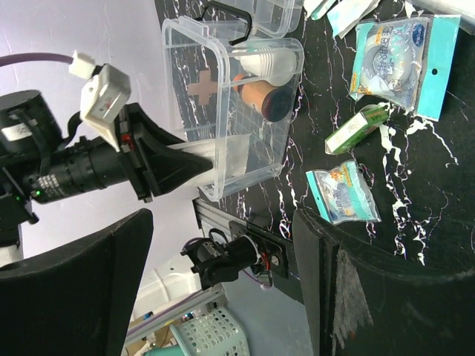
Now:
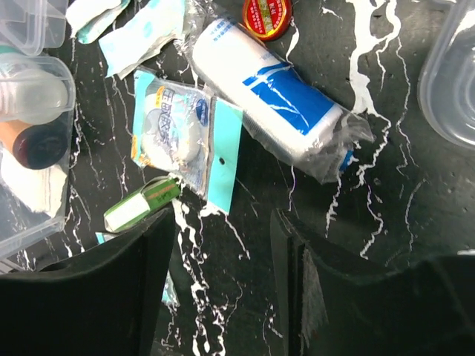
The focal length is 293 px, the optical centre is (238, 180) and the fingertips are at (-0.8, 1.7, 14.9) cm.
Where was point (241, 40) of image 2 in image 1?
out of view
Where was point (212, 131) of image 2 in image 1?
[426, 48]
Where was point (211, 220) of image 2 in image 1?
[418, 136]
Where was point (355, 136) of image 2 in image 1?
out of view
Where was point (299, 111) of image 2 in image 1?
out of view
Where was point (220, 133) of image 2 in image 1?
[435, 46]
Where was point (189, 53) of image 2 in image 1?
out of view
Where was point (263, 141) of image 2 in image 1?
out of view
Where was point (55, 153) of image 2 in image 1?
[285, 108]
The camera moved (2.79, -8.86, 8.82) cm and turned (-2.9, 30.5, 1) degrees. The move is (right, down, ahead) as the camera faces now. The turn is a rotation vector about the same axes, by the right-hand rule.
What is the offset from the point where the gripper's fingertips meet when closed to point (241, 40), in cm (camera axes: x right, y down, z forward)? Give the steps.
Same point in image 1: out of view, so can't triangulate
Depth ~ 14.2 cm
Right of the camera = (x - centre x) * depth / focal length = (241 - 238) * 14.2 / 293 = 0.1 cm
Down from the camera = (y - centre y) * depth / focal length = (40 - 180) * 14.2 / 293 = -6.8 cm
From the fingertips = (right, down, depth) - fingertips = (0.1, -6.8, 14.2) - (-0.8, 1.7, 14.9) = (0.9, -8.5, -0.7) cm
Between the fingers? no
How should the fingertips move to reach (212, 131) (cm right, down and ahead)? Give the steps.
Same point in image 1: (426, 48)
Lens distortion: small
Corrected for the turn = (426, 48) rotated by (2.9, -30.5, -1) degrees = (249, 51)
Disparity in y = 51 - 131 = -80 px
Pixels from centre = 51 - 180 = -129 px
Depth = (focal length * move down - pixels from centre * move ahead) / disparity = (293 * (-8.86) - (-129) * 8.82) / (-80) = (-2595.98 - (-1137.78)) / (-80) = -1458.2 / (-80) = 18.2 cm
Right of the camera = (x - centre x) * depth / focal length = (212 - 238) * 18.2 / 293 = -1.6 cm
Down from the camera = (y - centre y) * depth / focal length = (131 - 180) * 18.2 / 293 = -3.0 cm
From the fingertips = (right, down, depth) - fingertips = (-1.6, -3.0, 18.2) - (-0.8, 1.7, 14.9) = (-0.8, -4.7, 3.3) cm
Between the fingers? no
